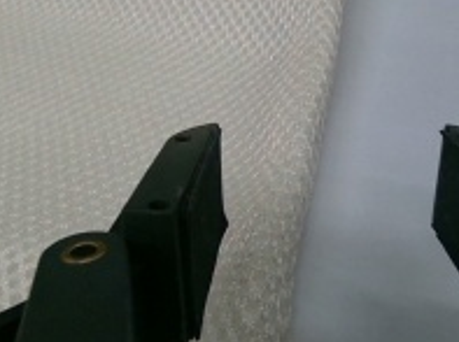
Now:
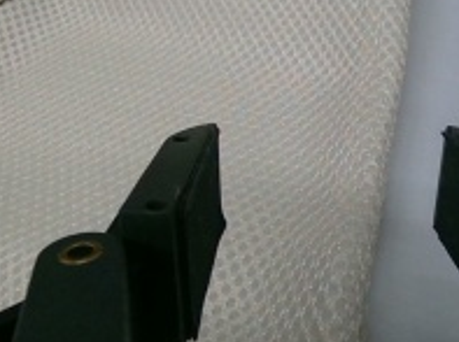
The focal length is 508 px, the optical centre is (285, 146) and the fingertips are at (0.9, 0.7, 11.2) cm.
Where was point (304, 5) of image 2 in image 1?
out of view
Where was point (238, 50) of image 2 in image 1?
[168, 33]
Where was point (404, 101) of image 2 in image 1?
[334, 93]
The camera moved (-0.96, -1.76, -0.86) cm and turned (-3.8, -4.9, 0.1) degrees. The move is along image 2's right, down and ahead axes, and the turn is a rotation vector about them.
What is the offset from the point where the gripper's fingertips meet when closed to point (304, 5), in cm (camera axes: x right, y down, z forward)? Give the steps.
Match in image 1: out of view, so can't triangulate
Estimated depth ≈ 20.6 cm
Right of the camera = (x − centre x) × depth / focal length = (304 − 285) × 20.6 / 508 = 0.8 cm
Down from the camera = (y − centre y) × depth / focal length = (5 − 146) × 20.6 / 508 = -5.7 cm
Offset = (right, down, depth) − fingertips = (0.8, -5.7, 20.6) − (0.9, 0.7, 11.2) = (-0.1, -6.4, 9.4) cm
Between the fingers? no
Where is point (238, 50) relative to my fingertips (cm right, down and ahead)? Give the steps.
Match in image 1: (168, 33)
Lens distortion: small
With the camera's turn undone = (168, 33) rotated by (3.8, 4.9, -0.1) degrees = (211, -1)
Parallax in y = -1 − 50 = -51 px
Pixels from centre = -1 − 146 = -147 px
Depth = (focal length × move down − pixels from centre × move ahead) / parallax = (508 × (-1.76) − (-147) × (-0.86)) / (-51) = (-894.08 − 126.42) / (-51) = -1020.5 / (-51) = 20.0 cm
Right of the camera = (x − centre x) × depth / focal length = (238 − 285) × 20.0 / 508 = -1.9 cm
Down from the camera = (y − centre y) × depth / focal length = (50 − 146) × 20.0 / 508 = -3.8 cm
Offset = (right, down, depth) − fingertips = (-1.9, -3.8, 20.0) − (0.9, 0.7, 11.2) = (-2.8, -4.5, 8.8) cm
Between the fingers? no
